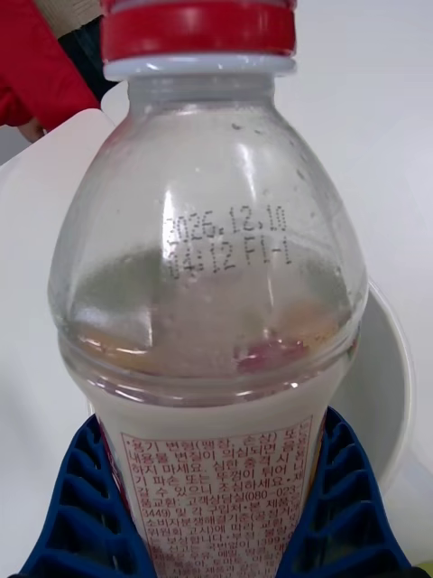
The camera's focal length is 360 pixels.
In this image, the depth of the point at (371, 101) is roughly 56 centimeters.
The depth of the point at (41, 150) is 64 centimeters.
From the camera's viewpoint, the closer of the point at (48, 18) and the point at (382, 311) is the point at (382, 311).
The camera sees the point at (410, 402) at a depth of 20 centimeters.
